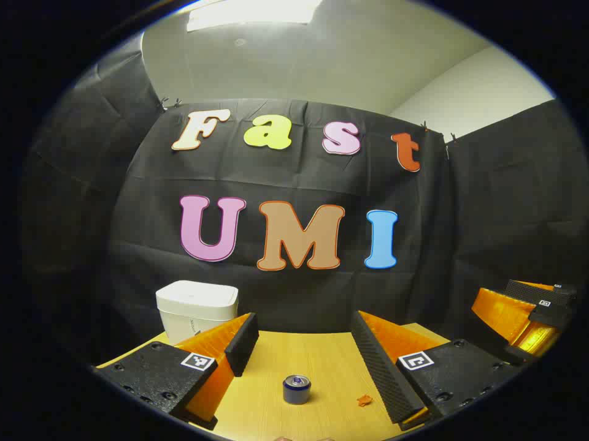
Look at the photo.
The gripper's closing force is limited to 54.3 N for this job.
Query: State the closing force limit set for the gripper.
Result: The gripper's closing force limit is 54.3 N.
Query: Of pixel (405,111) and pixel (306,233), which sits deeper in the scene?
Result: Pixel (405,111).
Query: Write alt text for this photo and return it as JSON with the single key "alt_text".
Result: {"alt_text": "Fisheye view of an orange and black gripper over a wooden table, with a white container and a small dark cylinder in front of a black cloth backdrop."}
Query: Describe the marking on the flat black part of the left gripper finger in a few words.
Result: Black-and-white square fiducial marker
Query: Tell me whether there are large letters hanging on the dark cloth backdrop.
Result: Yes, large colourful letters are hanging on the dark cloth.
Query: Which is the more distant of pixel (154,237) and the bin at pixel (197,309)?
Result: Pixel (154,237).
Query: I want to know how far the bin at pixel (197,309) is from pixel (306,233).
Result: ~49.9 cm.
